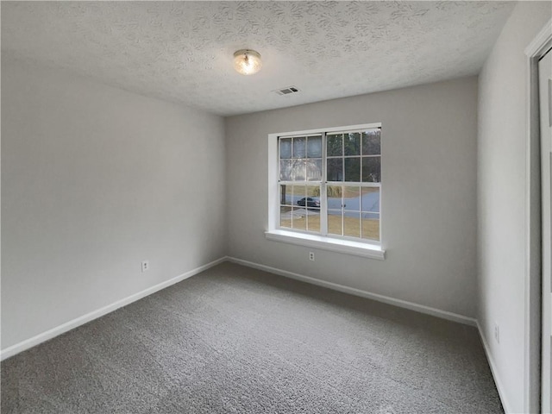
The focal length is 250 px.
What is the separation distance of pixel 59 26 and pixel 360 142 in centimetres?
296

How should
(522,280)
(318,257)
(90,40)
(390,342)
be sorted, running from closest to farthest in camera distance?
(522,280), (90,40), (390,342), (318,257)

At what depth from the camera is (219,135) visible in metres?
4.07

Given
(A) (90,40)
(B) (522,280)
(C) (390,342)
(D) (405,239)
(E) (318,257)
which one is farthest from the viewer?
(E) (318,257)

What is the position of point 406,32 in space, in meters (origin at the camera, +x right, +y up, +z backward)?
(0.87, 1.16, -1.69)

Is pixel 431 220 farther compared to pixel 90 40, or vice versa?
pixel 431 220

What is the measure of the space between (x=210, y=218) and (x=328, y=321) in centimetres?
232

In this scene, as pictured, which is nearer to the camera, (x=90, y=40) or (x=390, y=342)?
(x=90, y=40)

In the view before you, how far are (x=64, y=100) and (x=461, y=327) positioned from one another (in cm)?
431

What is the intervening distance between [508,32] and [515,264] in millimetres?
1389

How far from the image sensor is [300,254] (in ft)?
11.7

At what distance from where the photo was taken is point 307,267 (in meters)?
3.52

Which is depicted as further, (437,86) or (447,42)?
(437,86)

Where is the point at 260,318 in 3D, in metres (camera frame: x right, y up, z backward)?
(-0.16, -1.16, -2.65)

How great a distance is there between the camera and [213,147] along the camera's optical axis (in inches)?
156

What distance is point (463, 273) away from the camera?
2.51 meters

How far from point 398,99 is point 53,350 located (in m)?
4.04

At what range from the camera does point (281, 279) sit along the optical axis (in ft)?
11.9

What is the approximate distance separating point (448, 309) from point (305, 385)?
176 centimetres

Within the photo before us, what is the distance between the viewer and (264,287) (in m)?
3.36

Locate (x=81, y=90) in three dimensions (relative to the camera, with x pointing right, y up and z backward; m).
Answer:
(-1.87, 1.11, -2.44)

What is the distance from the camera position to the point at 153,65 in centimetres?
220

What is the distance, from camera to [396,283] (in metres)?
2.88
